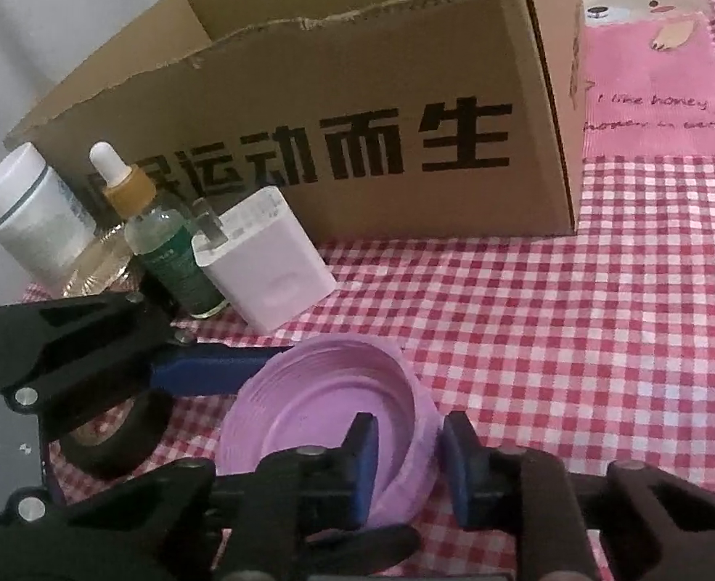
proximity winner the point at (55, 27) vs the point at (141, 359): the point at (141, 359)
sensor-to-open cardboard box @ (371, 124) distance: 19.0 cm
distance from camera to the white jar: 25.1 cm
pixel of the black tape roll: (120, 436)
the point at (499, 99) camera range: 16.4 cm
